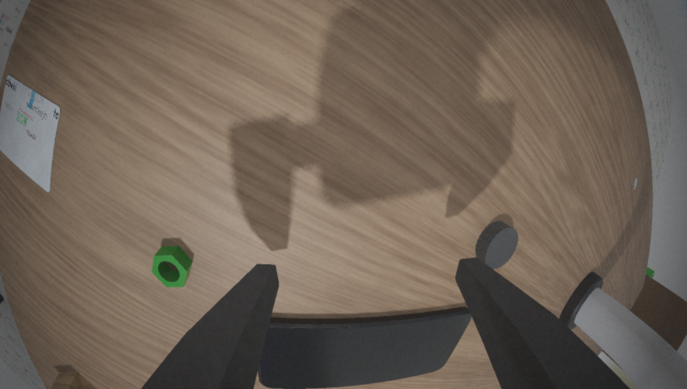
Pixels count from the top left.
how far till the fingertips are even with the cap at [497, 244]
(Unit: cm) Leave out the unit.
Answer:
3.3
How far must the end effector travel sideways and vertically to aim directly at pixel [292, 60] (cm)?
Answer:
left by 3.3, up by 8.9
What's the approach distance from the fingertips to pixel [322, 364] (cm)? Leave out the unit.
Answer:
1.0
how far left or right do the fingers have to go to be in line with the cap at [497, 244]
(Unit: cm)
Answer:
right by 8.5
